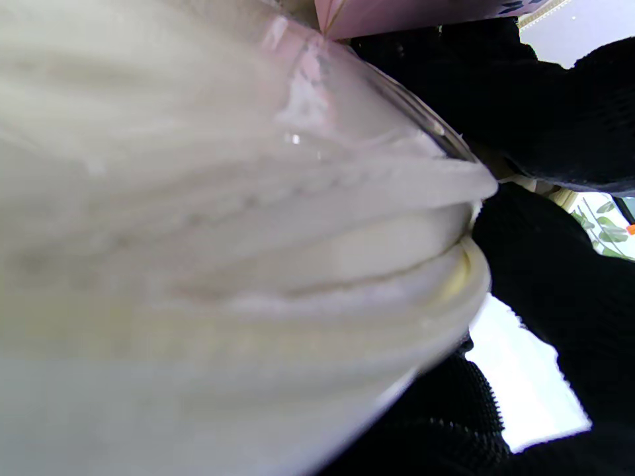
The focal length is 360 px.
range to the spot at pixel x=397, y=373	0.065 metres
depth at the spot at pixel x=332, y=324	0.065 metres
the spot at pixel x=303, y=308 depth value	0.065 metres
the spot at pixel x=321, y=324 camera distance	0.064 metres
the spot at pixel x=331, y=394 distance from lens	0.060 metres
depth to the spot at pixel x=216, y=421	0.055 metres
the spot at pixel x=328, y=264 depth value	0.071 metres
